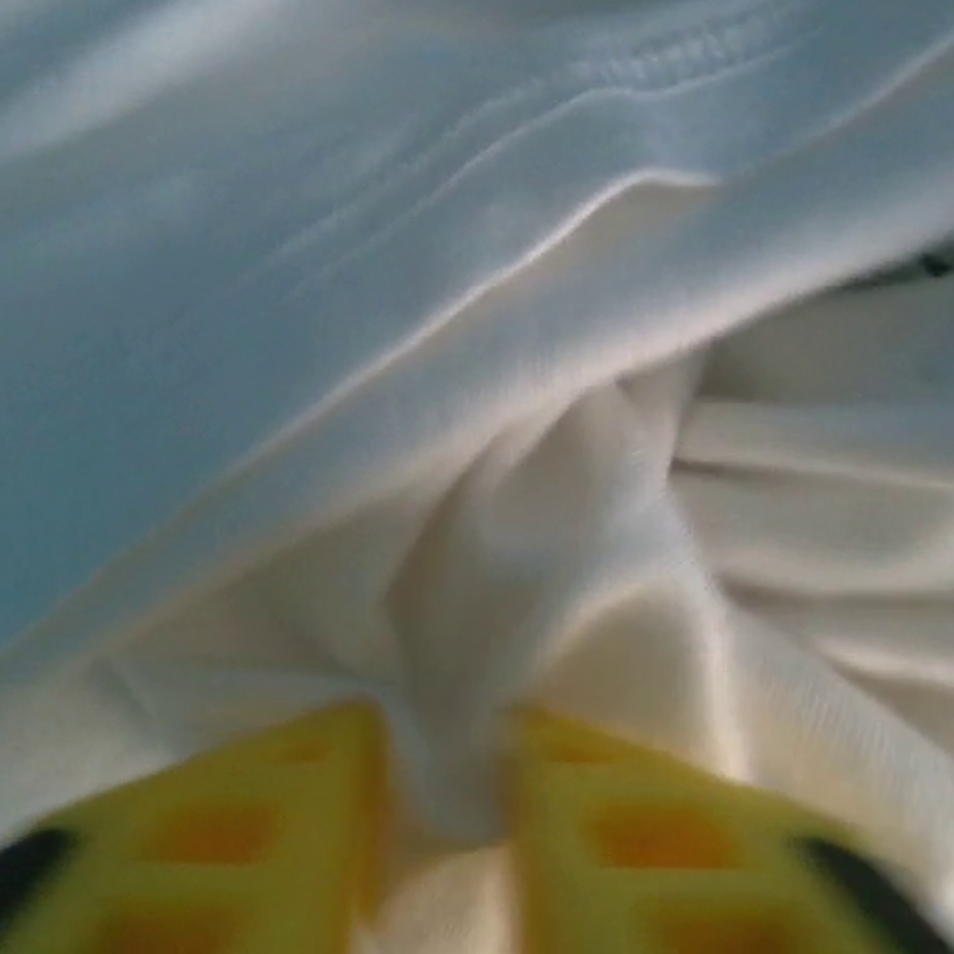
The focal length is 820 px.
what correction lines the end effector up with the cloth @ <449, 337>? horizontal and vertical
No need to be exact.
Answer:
Right by 0 cm / up by 4 cm
